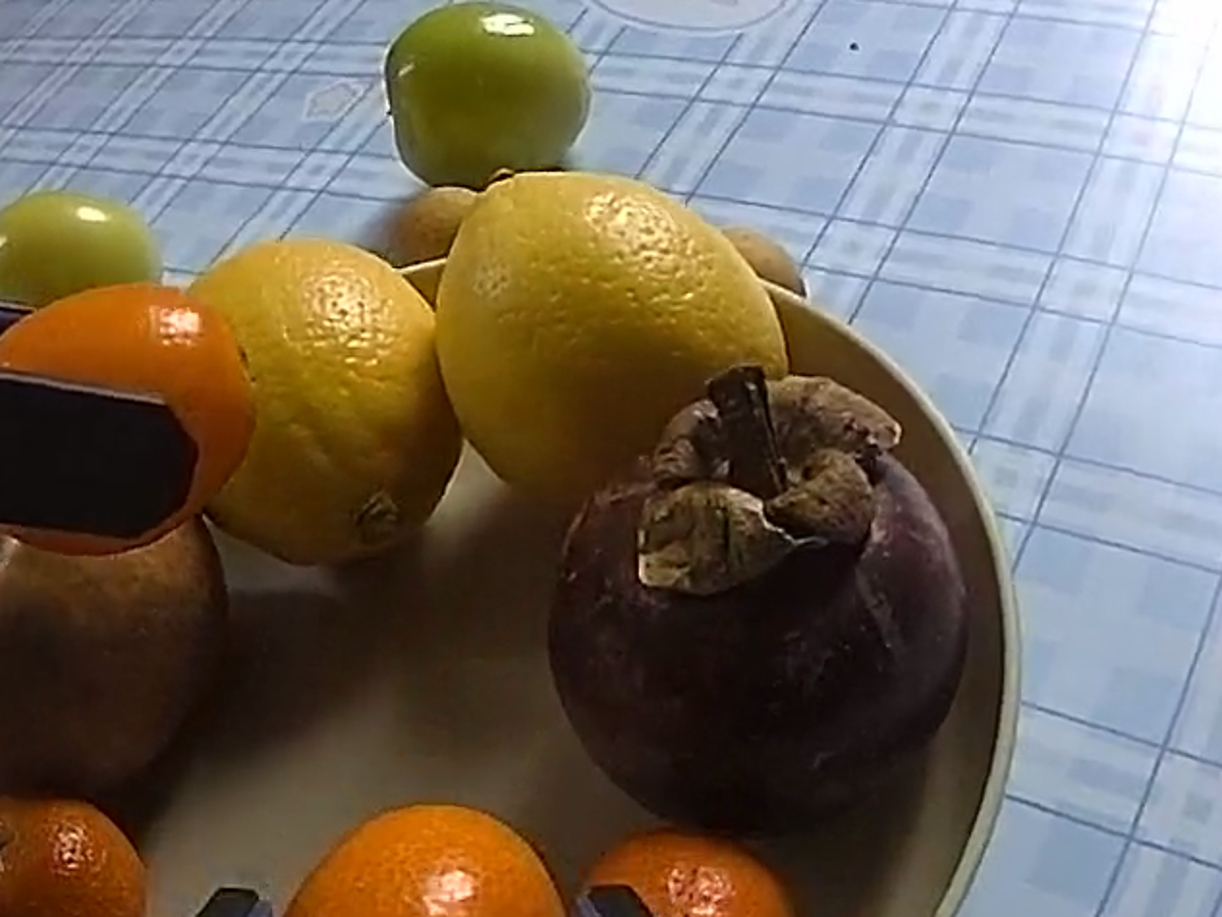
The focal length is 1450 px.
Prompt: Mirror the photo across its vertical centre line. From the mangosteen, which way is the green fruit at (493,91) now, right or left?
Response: Right.

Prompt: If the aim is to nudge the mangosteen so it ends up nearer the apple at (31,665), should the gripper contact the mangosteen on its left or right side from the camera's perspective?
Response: Right.

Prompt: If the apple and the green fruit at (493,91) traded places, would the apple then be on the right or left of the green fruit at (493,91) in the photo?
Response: Right.

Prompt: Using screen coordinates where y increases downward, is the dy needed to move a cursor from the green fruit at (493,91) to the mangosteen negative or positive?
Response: Positive.

